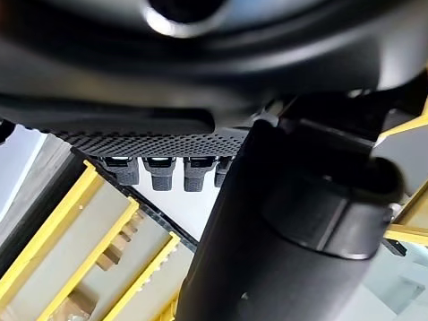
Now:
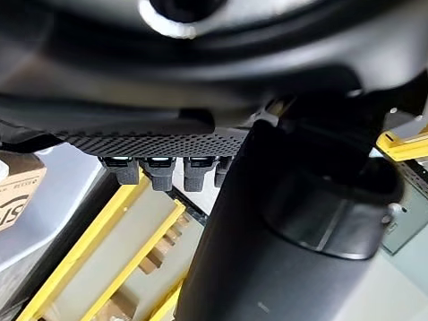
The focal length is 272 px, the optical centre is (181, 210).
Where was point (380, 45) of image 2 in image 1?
on the gripper
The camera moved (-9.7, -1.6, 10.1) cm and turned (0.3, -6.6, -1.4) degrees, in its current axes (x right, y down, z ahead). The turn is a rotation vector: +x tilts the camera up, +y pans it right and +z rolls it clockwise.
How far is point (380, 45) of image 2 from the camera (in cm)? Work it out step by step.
In image 1: it moves with the camera, so can't triangulate
Estimated depth ≈ 4.0 cm
